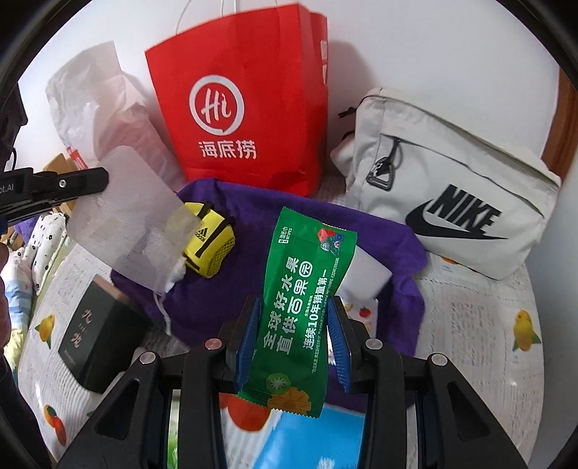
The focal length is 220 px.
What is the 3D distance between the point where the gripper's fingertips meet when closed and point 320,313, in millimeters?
19

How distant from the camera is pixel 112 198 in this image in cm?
11.6

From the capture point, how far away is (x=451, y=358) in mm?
169

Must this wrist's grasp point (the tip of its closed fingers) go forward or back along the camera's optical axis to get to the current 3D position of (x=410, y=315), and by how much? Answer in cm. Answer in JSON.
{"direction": "forward", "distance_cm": 4.8}

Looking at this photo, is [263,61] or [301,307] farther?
[263,61]

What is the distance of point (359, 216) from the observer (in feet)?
0.844

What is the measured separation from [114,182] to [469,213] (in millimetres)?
338

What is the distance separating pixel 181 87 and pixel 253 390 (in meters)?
0.329

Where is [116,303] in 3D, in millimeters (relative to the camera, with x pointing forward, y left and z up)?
(164, 178, -59)

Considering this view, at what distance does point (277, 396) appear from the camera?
9.1 cm

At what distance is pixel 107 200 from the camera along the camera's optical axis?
0.371ft

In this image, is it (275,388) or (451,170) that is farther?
(451,170)

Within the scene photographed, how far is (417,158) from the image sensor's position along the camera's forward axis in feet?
0.676

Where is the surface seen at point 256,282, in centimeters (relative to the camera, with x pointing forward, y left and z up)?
(24.0, 4.1, -4.1)

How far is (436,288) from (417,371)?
206mm

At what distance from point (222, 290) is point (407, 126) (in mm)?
279

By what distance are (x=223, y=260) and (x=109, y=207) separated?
15.9 cm

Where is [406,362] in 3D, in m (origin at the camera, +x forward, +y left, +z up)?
(0.069, -0.043, -0.045)

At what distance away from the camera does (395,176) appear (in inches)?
8.96

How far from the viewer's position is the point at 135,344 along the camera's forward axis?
18.4 centimetres

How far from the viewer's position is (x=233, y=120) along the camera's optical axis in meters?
0.235

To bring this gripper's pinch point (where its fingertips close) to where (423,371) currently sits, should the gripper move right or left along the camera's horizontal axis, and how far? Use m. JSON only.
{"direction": "right", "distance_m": 0.047}

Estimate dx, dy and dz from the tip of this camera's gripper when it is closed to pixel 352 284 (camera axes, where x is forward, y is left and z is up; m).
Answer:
(0.072, -0.053, 0.000)

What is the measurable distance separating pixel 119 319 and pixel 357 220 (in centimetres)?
28.8

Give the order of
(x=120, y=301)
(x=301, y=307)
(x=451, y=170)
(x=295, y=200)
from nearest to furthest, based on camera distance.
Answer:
(x=301, y=307) → (x=120, y=301) → (x=451, y=170) → (x=295, y=200)

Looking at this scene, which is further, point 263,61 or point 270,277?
point 263,61

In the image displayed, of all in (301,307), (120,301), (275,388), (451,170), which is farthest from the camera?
(451,170)
